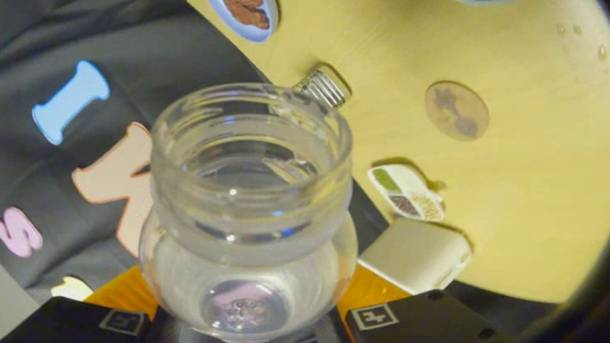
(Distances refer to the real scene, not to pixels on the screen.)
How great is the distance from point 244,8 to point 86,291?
1048mm

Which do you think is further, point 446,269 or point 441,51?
point 446,269

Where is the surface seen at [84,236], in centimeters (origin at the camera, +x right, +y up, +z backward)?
(-64.0, -25.5, -58.5)

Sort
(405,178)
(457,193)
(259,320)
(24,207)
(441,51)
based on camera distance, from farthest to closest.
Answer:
(24,207) > (405,178) > (457,193) > (441,51) > (259,320)

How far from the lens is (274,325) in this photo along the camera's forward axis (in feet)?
0.271

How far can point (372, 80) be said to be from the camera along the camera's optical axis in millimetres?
348

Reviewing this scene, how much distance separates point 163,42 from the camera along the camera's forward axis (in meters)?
0.609

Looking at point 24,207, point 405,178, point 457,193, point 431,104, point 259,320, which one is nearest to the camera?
point 259,320

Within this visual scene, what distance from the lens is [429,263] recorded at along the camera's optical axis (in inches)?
16.15

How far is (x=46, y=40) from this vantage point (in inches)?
18.80

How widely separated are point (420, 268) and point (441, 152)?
229mm

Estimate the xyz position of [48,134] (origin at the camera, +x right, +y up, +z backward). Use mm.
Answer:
(-782, 108, -538)

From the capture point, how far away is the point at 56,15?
470 millimetres

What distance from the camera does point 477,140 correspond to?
10.90 inches

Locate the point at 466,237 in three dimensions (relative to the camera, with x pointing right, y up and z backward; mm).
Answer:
(318, -152, -435)

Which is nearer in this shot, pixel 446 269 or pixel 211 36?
pixel 446 269

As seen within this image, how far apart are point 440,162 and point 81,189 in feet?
2.868

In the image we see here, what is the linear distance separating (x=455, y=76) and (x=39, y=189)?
1.050 meters

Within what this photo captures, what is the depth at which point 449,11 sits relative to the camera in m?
0.178

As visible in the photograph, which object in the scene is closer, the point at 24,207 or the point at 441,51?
the point at 441,51

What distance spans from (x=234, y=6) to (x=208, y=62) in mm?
315

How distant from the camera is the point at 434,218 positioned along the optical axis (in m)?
0.476

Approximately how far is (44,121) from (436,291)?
3.247 feet
